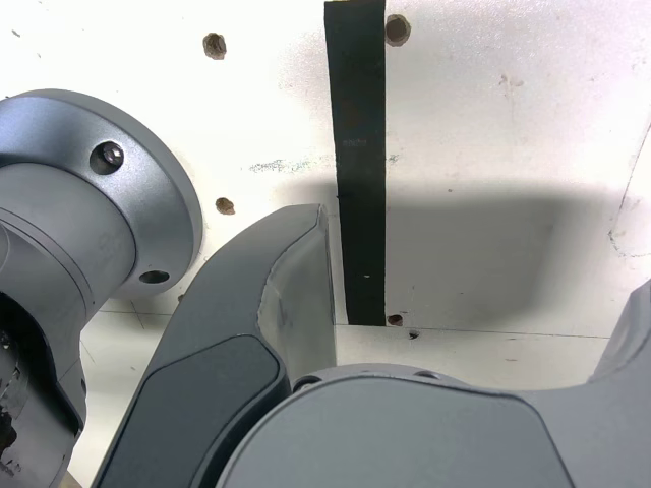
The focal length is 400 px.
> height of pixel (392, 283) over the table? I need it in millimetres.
0
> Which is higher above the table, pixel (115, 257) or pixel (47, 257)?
pixel (47, 257)
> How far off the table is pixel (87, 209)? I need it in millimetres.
27
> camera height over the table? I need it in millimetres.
152
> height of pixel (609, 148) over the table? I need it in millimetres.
0
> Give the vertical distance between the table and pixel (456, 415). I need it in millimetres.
119
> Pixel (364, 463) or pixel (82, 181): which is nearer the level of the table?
pixel (82, 181)
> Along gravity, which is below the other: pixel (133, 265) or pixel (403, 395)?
pixel (133, 265)
